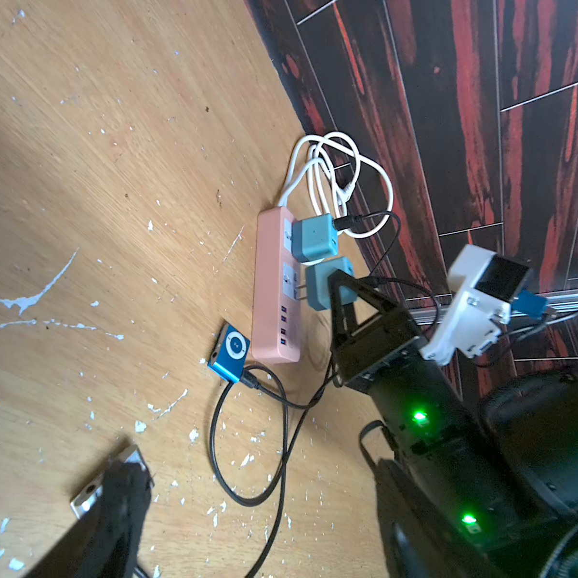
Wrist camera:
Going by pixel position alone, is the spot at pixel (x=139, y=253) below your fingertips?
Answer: no
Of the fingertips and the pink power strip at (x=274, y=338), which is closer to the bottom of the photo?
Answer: the fingertips
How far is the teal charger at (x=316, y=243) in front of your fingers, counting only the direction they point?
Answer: 257mm
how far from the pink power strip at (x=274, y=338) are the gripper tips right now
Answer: 212mm
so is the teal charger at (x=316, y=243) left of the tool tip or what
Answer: no
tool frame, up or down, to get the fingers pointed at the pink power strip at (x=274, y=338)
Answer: down
